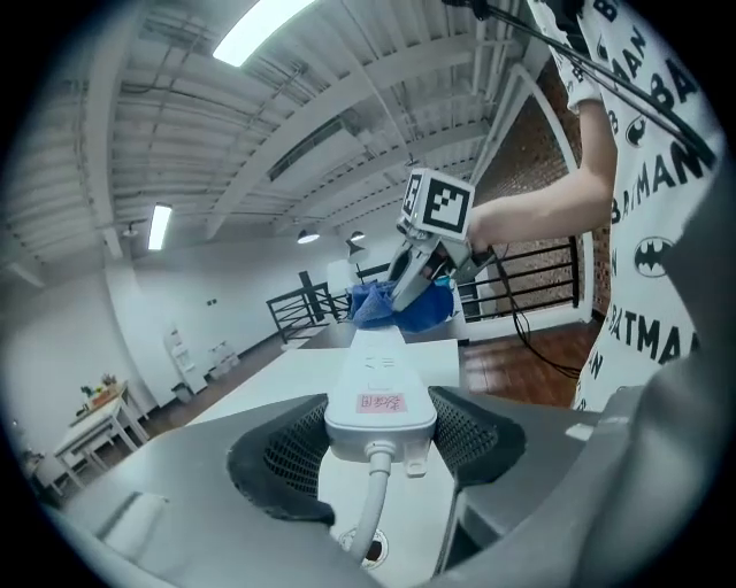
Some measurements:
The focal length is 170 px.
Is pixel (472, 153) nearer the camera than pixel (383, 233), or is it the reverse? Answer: pixel (472, 153)
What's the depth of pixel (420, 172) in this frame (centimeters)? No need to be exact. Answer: 17 centimeters
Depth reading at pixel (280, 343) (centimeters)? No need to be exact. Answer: 351 centimeters
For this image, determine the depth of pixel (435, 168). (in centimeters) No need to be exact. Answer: 393 centimeters
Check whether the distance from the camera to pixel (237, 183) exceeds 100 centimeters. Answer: yep
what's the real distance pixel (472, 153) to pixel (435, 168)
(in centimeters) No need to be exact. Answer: 105 centimeters
